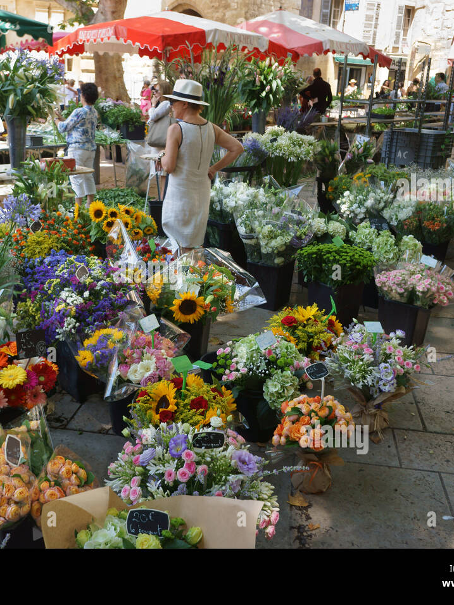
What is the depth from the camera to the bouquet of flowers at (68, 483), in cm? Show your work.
Edges: (30, 514), (92, 472)
True size across the line of sight ≈ 27.5 cm
Size in the image = √((92 - 30)² + (514 - 472)²) = 75 px
Focal length ≈ 560 px
Distance = focal length · true size / size in the image = 560 · 27.5 / 75 = 205.3 cm
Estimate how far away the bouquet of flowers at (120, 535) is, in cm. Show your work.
Edges: (76, 534), (203, 534)
True size across the line of sight ≈ 34.2 cm
Size in the image = 203 - 76 = 127 px
Distance = focal length · true size / size in the image = 560 · 34.2 / 127 = 150.8 cm
